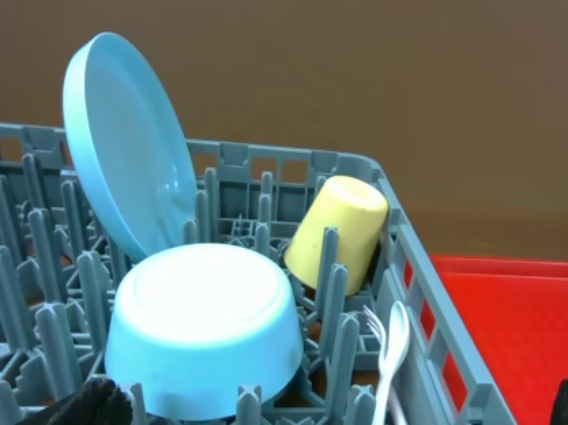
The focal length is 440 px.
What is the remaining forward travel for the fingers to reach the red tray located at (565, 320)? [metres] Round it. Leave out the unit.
0.28
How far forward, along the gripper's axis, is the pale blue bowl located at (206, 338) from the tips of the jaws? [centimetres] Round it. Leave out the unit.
11
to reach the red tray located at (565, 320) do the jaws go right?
yes
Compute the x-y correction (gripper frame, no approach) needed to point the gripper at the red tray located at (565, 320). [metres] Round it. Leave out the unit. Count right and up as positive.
(0.22, -0.18)
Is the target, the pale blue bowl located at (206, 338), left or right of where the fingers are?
left
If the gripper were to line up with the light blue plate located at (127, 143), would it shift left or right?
left
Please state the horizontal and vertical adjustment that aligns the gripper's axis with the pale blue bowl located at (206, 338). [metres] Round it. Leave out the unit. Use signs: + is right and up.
(-0.07, -0.07)
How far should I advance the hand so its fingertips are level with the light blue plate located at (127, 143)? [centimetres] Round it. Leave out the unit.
29
